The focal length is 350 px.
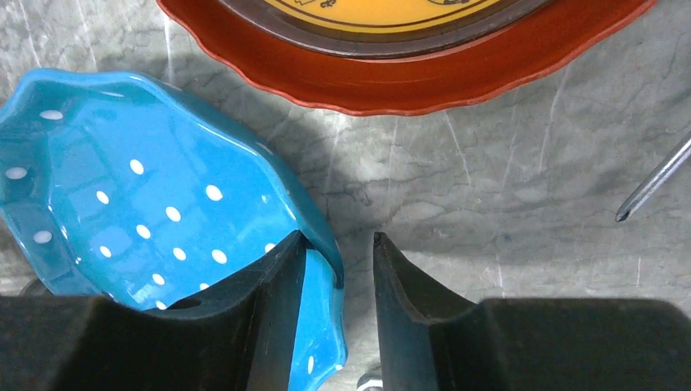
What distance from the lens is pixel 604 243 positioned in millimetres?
124

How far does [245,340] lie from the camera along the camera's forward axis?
64 millimetres

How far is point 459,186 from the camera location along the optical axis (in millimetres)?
130

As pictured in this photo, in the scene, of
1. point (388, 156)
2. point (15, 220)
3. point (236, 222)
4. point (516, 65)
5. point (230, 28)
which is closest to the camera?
point (516, 65)

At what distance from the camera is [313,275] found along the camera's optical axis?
0.160 m

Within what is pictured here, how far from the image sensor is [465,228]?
0.138m

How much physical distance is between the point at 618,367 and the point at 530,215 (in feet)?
0.352

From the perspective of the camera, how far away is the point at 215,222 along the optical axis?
165 millimetres

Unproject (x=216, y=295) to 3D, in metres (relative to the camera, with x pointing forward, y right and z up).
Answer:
(0.079, -0.031, -0.023)

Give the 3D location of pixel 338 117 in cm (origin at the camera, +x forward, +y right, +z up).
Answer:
(13.2, -0.5, 2.9)

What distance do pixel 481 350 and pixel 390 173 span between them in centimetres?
10.7

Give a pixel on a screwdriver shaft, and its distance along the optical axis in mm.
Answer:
[653, 182], 101 mm

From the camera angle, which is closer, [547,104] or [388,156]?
[547,104]

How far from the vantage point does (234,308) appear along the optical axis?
68 mm

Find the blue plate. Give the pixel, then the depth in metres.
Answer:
[147, 203], 0.173 metres

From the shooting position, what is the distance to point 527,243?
13.3 cm

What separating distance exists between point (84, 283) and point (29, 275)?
0.307 feet

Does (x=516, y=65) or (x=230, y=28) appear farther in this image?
(x=230, y=28)
